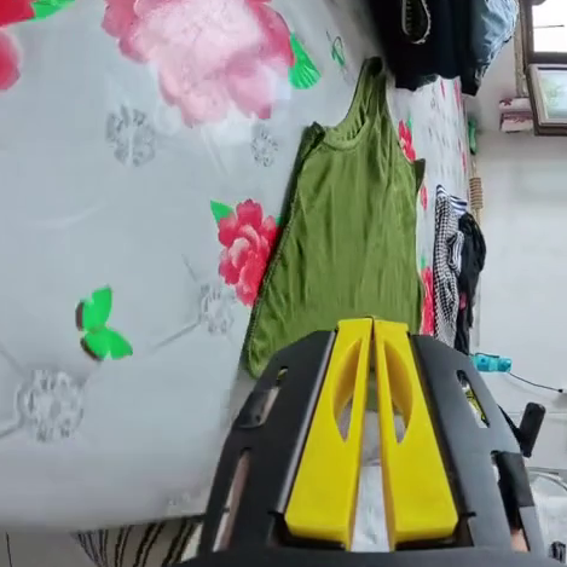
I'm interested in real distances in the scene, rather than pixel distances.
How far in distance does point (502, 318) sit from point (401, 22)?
1.504 m

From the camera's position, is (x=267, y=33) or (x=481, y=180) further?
(x=481, y=180)

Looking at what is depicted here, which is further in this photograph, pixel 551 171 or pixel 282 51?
pixel 551 171

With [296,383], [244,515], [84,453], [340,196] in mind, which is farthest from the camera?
[340,196]

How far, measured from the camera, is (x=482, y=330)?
149.9cm

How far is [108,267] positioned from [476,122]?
2.272 metres

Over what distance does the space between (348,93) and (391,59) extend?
226mm

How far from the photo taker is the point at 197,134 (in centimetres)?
21.7

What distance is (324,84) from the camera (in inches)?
13.77

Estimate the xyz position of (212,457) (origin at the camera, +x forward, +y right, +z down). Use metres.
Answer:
(0.217, -0.054, 0.116)

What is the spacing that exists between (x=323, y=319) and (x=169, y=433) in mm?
194

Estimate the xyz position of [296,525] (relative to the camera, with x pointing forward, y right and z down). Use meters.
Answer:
(0.057, 0.000, 0.047)

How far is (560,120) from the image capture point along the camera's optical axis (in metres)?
1.254

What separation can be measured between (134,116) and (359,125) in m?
0.317

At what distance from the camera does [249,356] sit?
24.8cm

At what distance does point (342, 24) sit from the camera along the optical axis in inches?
15.16

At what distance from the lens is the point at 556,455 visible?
106.6cm

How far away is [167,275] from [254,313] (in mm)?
80

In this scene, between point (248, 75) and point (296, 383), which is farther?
point (248, 75)

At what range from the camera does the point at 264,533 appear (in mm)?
56

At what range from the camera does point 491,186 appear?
1698 millimetres

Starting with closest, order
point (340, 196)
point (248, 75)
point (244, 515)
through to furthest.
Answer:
point (244, 515)
point (248, 75)
point (340, 196)

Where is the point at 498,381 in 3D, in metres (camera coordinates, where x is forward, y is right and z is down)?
(1.360, 1.018, 0.463)
